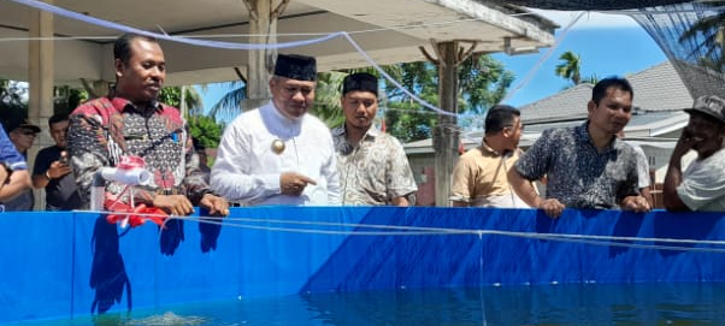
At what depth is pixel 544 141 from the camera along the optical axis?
22.4 feet

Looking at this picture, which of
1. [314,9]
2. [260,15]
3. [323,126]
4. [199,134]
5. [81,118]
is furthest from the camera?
[199,134]

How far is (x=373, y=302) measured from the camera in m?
5.75

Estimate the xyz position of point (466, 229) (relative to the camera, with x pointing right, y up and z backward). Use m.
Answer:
(0.69, -0.44, -6.81)

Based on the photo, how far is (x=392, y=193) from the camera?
6802 mm

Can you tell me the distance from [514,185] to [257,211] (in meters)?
1.94

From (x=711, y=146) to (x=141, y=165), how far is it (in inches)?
153

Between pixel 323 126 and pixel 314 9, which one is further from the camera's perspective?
pixel 314 9

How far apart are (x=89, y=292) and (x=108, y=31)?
40.5ft

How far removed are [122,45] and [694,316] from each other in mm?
3213

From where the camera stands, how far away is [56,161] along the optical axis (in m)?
7.63

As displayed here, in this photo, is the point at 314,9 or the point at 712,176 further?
the point at 314,9

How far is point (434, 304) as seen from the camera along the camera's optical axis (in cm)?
561

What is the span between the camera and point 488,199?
7.51 meters

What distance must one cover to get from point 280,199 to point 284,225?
0.69 ft

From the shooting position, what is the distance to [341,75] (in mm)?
37758

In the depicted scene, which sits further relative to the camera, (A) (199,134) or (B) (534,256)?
(A) (199,134)

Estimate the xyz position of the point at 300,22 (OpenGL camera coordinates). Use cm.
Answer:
(-98, 223, -1616)

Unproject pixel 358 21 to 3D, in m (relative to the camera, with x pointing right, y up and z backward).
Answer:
(-0.06, 2.16, -15.56)

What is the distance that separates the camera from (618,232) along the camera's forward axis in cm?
697

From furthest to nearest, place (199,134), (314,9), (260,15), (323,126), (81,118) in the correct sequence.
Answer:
(199,134) → (314,9) → (260,15) → (323,126) → (81,118)

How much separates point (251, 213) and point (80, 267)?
114 cm

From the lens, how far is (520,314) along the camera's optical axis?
5.15 meters
